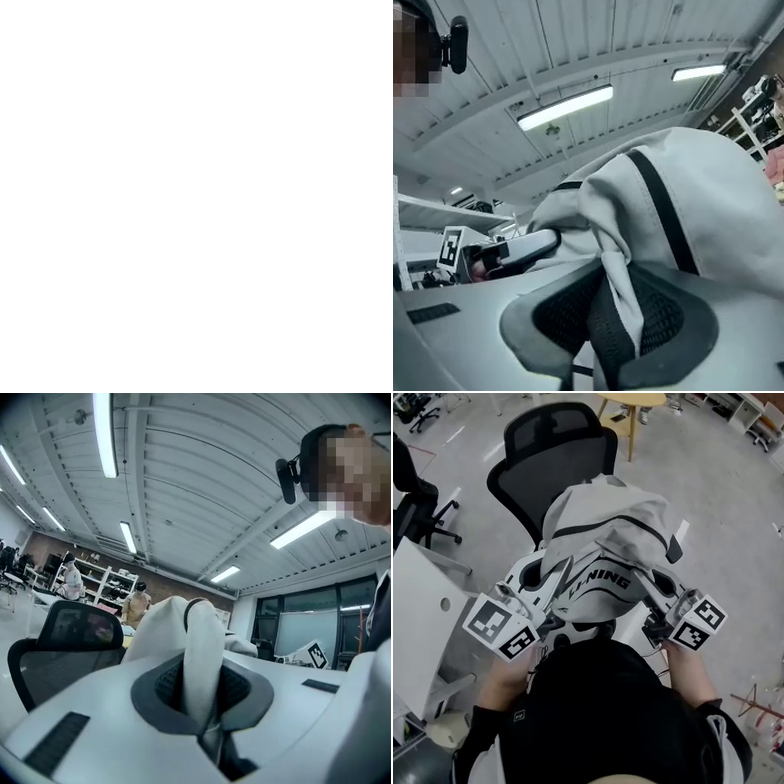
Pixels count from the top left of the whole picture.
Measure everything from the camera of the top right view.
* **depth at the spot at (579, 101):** 183.8 centimetres.
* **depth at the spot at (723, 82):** 254.8 centimetres.
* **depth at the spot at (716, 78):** 254.0 centimetres.
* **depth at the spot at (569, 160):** 409.2 centimetres.
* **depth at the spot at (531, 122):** 188.4 centimetres.
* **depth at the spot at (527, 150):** 309.9 centimetres.
